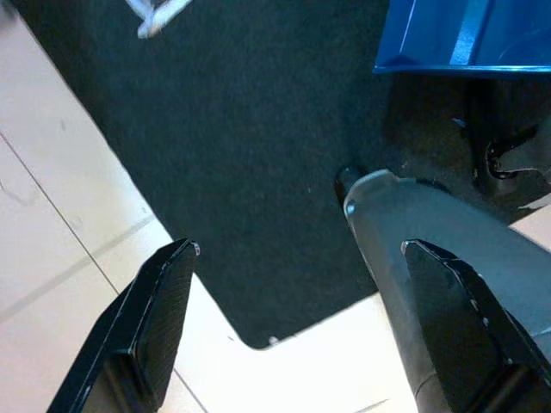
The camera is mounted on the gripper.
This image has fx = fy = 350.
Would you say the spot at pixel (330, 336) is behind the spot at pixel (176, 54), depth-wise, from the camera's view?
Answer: yes
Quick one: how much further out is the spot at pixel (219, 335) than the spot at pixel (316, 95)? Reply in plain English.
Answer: Roughly 5.8 inches farther from the camera.
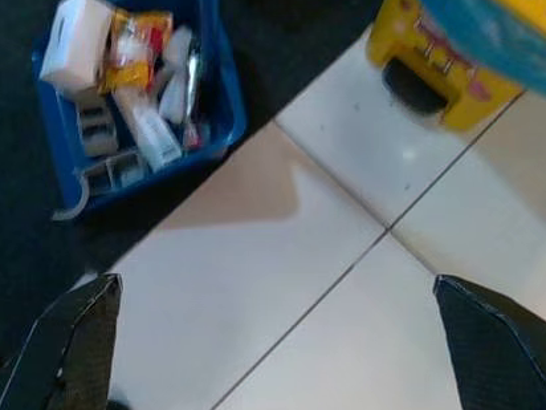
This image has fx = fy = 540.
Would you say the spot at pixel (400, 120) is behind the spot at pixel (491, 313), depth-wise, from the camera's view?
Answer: yes
